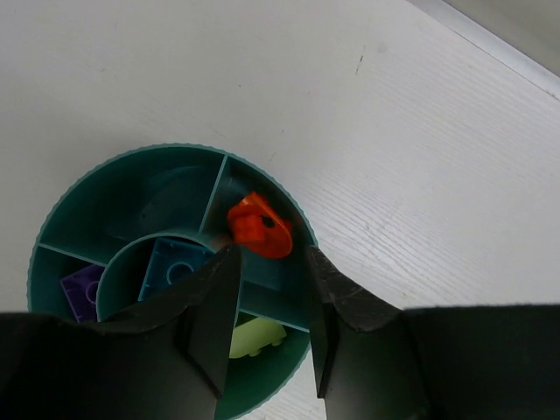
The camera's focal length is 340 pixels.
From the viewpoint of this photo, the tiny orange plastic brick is 198 mm away.
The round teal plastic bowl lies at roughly 245 mm from the camera.
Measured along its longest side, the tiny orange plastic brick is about 43 mm.
